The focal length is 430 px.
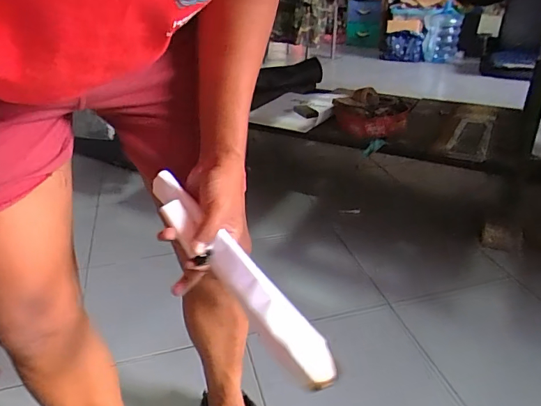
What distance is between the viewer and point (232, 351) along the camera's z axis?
72.3cm

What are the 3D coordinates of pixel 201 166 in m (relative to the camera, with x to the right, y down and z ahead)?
(-0.077, -0.041, 0.482)

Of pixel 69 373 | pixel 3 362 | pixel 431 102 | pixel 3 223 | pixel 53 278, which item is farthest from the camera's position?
pixel 431 102

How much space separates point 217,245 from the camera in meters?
0.446

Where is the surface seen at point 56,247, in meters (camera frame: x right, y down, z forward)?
(-0.250, 0.052, 0.502)

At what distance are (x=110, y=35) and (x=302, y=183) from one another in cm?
164.0

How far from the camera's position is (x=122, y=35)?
0.299 metres

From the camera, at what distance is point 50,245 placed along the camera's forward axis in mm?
493

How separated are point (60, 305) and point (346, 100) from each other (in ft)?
4.162

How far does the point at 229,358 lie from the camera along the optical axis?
72.9cm

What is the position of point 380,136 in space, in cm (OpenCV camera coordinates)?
(38.0, -23.1, 149.1)

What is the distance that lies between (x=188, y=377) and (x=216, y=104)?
65.4cm

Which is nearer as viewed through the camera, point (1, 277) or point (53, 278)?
point (1, 277)

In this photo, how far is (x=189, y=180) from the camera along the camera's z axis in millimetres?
481

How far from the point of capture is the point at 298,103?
6.004 feet

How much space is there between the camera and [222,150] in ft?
1.554

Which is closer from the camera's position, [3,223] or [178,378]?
[3,223]

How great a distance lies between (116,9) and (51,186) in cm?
28.8

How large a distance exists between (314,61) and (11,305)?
1818 millimetres

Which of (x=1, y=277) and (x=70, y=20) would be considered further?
(x=1, y=277)

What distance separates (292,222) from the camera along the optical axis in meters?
1.801

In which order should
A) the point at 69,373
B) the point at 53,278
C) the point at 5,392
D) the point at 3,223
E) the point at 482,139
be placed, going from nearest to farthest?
1. the point at 3,223
2. the point at 53,278
3. the point at 69,373
4. the point at 5,392
5. the point at 482,139

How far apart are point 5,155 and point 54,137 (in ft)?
0.230
